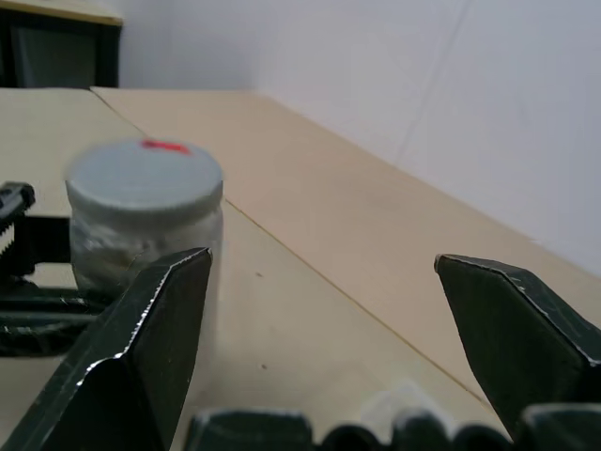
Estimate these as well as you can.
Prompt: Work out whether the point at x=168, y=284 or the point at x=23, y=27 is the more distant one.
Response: The point at x=23, y=27.

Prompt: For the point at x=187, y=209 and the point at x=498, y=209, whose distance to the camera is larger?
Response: The point at x=498, y=209.

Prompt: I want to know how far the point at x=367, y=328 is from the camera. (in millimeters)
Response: About 322 millimeters.

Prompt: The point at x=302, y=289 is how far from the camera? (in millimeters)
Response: About 347 millimeters.

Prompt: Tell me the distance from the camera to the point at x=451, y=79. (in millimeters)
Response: About 603 millimeters.

